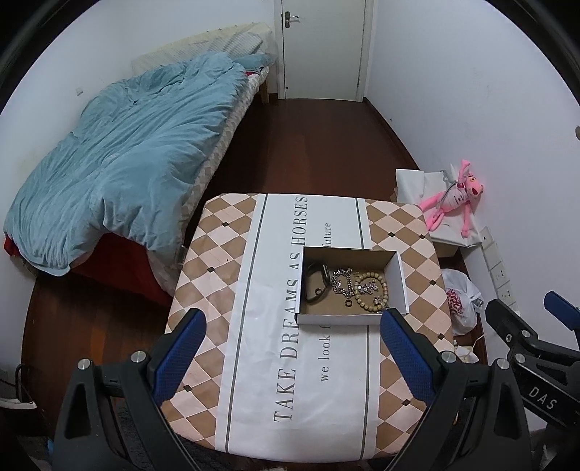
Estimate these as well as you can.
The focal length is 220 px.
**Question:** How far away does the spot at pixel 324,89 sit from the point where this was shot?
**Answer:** 192.4 cm

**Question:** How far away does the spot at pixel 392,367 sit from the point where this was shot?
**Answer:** 31.9 cm

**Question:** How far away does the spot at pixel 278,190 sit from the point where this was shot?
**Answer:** 119.3 cm

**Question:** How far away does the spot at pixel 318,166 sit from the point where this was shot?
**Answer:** 131.2 cm

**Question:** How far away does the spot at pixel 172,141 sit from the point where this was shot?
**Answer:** 49.2 cm

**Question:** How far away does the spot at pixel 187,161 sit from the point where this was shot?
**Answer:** 51.1 cm

